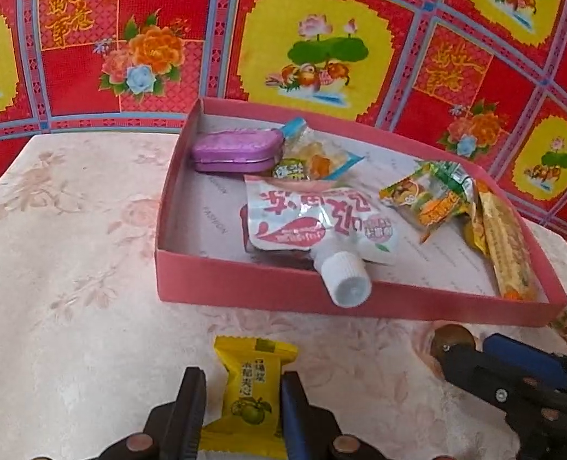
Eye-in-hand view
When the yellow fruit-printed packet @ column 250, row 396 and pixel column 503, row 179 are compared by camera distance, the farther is pixel column 503, row 179.
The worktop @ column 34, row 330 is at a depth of 11.1 cm.
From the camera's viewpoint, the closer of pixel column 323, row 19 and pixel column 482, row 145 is pixel column 323, row 19.
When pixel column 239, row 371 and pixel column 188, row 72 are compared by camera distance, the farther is pixel column 188, row 72.
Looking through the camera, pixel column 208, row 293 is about 13.7 cm away.
